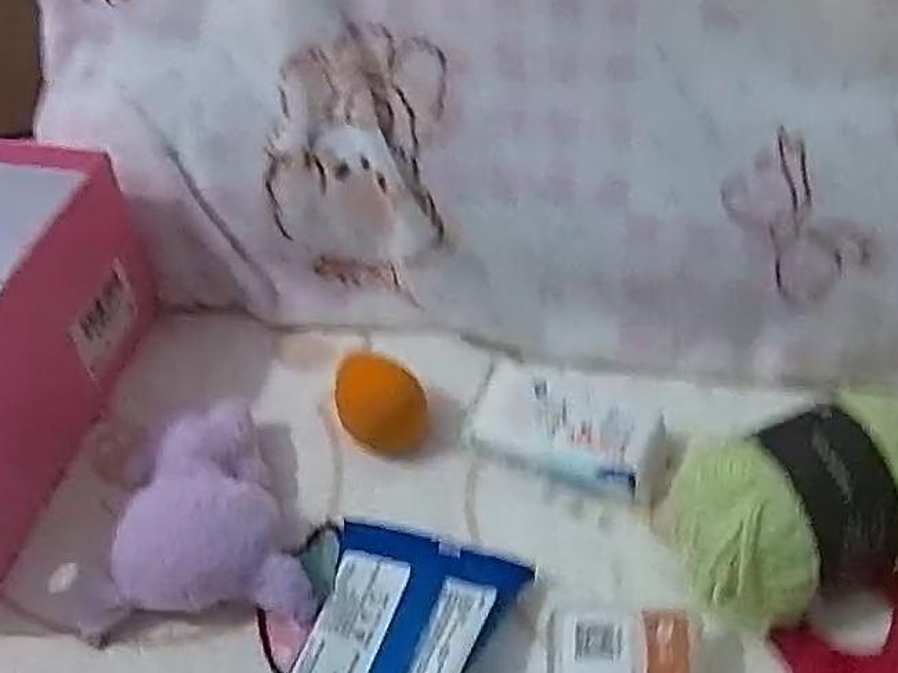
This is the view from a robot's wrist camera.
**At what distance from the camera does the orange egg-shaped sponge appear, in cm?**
45.7cm.

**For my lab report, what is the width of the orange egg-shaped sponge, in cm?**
4.2cm.

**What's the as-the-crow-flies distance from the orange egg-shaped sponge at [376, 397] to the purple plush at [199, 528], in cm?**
10.0cm.

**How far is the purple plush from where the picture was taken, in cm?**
41.2cm.

